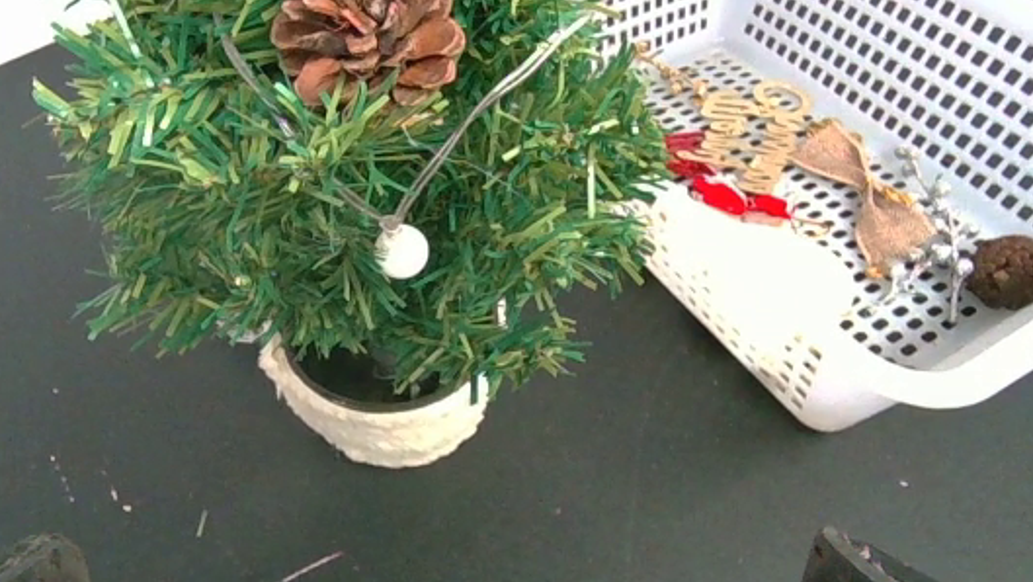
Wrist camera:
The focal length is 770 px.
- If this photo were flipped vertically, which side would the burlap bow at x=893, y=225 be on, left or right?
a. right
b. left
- a.
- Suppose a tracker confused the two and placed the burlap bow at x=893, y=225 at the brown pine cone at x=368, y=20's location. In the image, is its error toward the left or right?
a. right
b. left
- b.
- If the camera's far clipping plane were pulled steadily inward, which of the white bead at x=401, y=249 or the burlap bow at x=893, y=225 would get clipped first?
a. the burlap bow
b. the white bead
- a.
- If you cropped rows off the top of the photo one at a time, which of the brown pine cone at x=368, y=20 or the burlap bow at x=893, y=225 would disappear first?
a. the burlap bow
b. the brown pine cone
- b.
